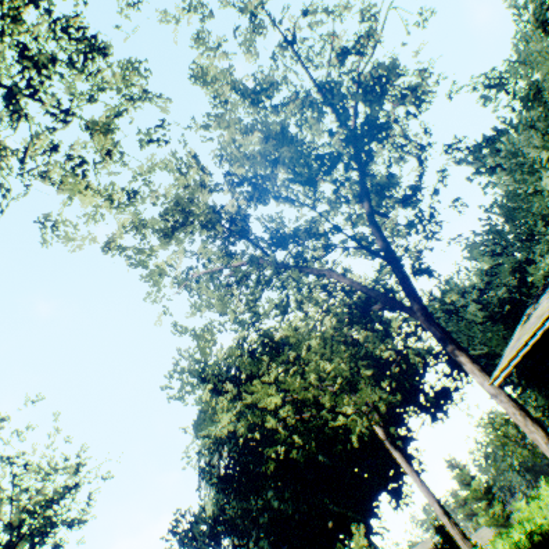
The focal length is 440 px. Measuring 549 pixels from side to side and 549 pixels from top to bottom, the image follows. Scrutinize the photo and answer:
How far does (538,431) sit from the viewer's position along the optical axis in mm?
15358

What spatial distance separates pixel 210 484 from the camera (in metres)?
40.1

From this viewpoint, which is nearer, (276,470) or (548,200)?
(548,200)

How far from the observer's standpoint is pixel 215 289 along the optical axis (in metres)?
22.0

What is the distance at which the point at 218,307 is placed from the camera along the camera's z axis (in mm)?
20539

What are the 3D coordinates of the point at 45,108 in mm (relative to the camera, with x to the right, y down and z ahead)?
(-5563, -4014, 9891)

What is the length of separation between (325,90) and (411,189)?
27.9ft

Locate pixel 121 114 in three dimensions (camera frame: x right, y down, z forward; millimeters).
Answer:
(-5857, -6097, 15858)

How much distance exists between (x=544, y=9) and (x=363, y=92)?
92.5 feet

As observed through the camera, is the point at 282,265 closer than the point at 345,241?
Yes

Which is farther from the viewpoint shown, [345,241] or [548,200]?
[548,200]

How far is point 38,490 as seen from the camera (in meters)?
38.7

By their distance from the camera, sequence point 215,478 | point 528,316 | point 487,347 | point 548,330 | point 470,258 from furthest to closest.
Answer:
point 470,258, point 487,347, point 215,478, point 528,316, point 548,330

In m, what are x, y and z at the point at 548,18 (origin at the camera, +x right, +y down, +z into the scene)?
(20.64, -19.75, 35.33)

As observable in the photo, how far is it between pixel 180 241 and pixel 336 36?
42.3 ft

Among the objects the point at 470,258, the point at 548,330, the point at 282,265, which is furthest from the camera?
the point at 470,258

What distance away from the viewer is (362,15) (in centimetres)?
2078

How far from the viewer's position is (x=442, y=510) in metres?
28.1

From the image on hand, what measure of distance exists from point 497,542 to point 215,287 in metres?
15.4

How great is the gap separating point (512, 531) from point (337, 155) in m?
18.2

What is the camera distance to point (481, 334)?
2095 inches

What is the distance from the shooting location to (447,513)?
28.0 m

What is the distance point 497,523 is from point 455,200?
72.1m
